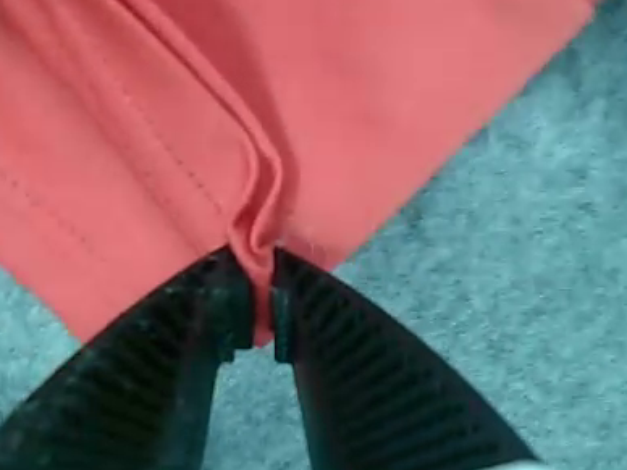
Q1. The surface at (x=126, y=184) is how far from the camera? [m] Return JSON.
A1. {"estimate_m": 0.15}

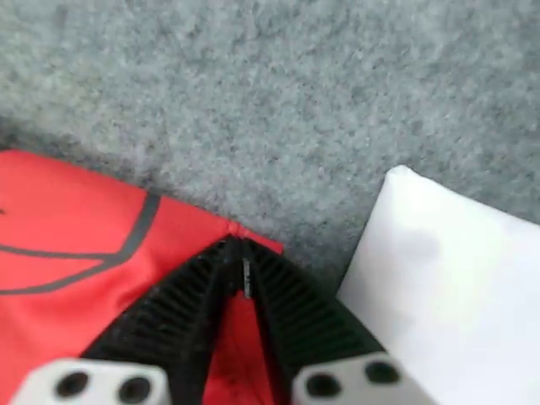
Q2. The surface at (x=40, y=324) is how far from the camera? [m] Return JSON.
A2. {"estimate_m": 0.12}

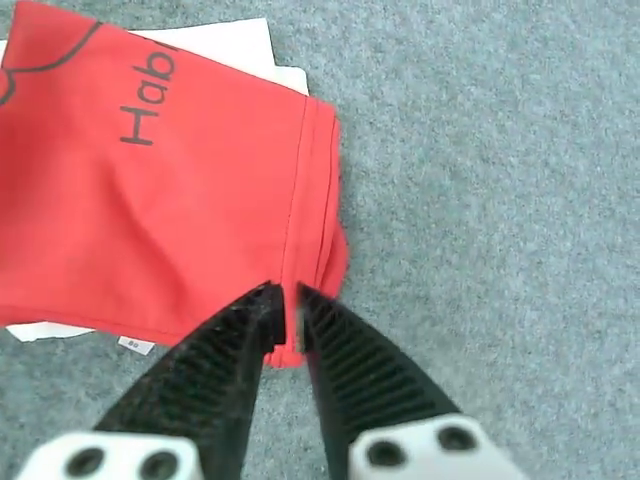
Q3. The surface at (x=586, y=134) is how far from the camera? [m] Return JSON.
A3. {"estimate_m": 0.36}

